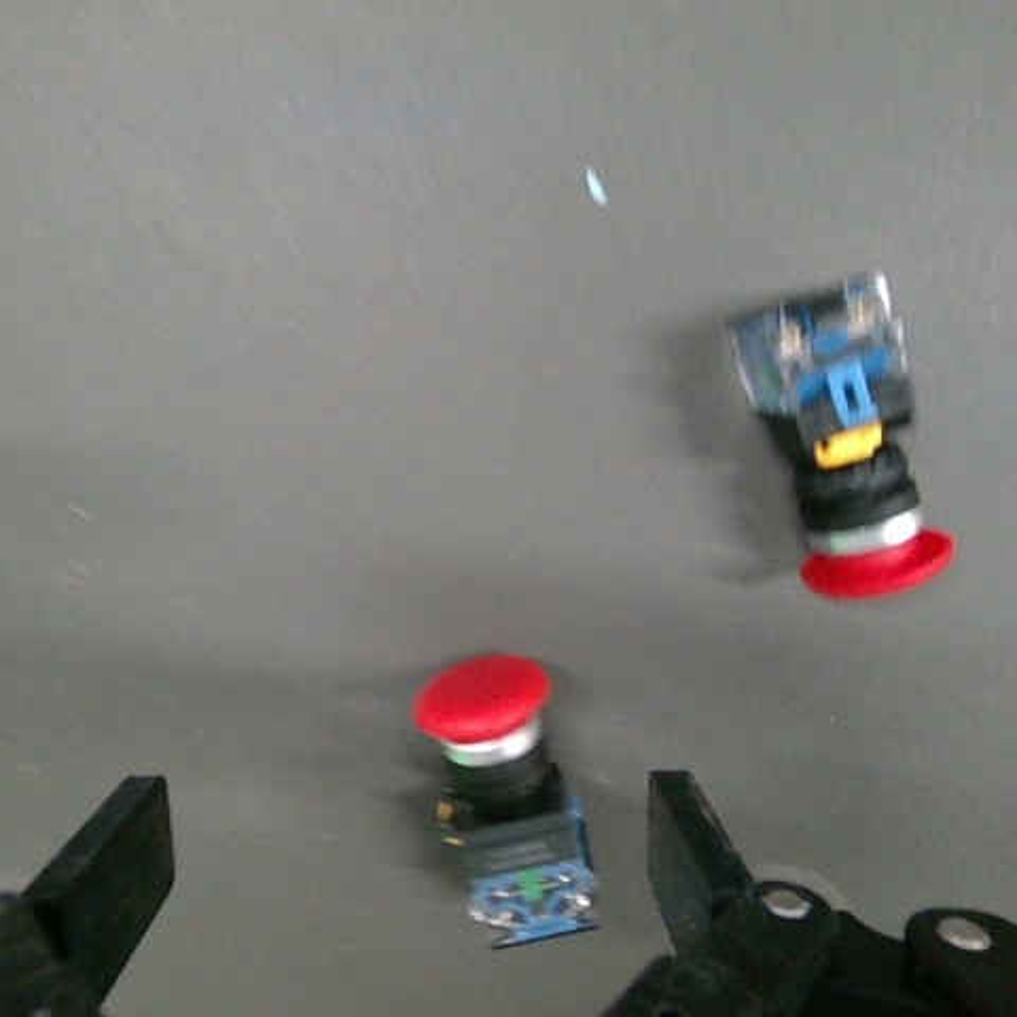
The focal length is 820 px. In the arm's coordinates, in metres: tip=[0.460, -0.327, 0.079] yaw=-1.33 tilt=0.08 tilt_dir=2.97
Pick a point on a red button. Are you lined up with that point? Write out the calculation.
Red button: pixel (503, 789)
Where the gripper would land: (435, 697)
Offset right in the image ≈ 0.018 m
Offset up in the image ≈ -0.026 m
Image right, in the arm's axes = (cos(yaw), sin(yaw)) = (cos(-1.33), sin(-1.33)) = (0.238, -0.971)
Image up, in the arm's axes = (-sin(yaw), cos(yaw)) = (0.971, 0.238)
Move = offset right × image right + offset up × image up = 0.018 × (0.238, -0.971) + (-0.026) × (0.971, 0.238) = (-0.021, -0.024) m
Target = tip + move = (0.460, -0.327) + (-0.021, -0.024) = (0.439, -0.351) m
Distance to move = √((-0.021)² + (-0.024)²) = 0.032 m
Lined up (within 0.02 m)? 0.032 ≥ 0.02, so no
